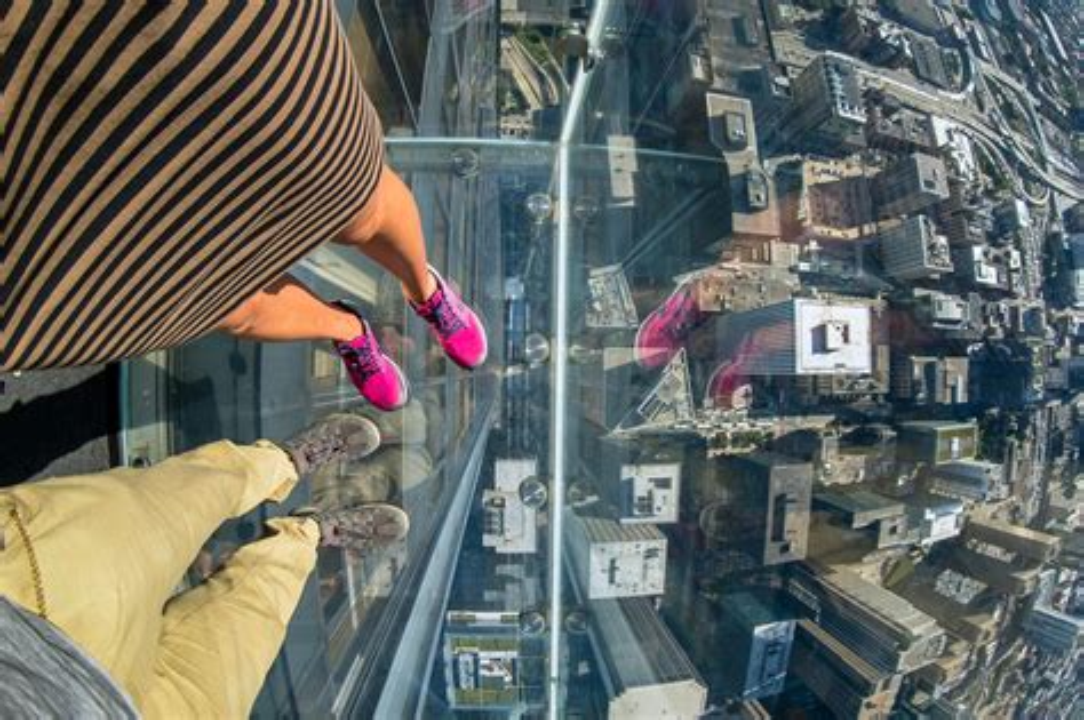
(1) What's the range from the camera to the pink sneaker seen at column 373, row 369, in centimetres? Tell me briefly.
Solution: That's 137 centimetres.
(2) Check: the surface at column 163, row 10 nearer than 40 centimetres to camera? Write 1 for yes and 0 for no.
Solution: 0
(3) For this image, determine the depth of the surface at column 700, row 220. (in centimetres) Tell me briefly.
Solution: It's 191 centimetres away.
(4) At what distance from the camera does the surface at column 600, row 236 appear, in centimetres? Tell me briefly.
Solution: Close to 168 centimetres.
